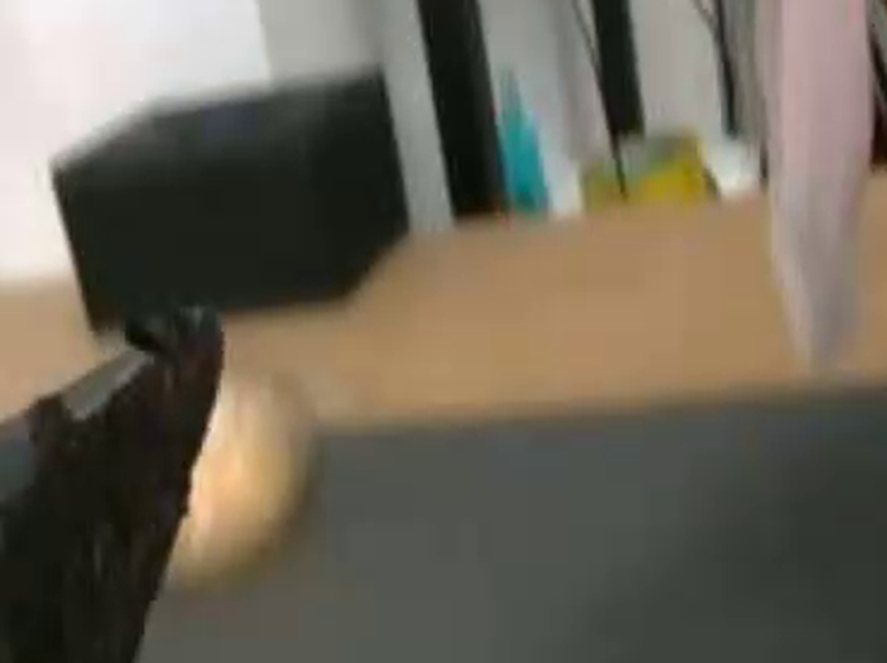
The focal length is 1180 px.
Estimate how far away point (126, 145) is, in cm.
81.2
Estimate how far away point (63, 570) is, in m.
0.094
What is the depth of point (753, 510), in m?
0.494
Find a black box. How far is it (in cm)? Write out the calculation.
Location: (265, 198)
Opposite edges: (66, 229), (399, 179)
Apparent span = √((399 - 66)² + (229 - 179)²) = 337 px
Physical span ≈ 22.7 cm
Distance from the camera = focal length · physical span / apparent span = 1180 · 22.7 / 337 = 79.5 cm
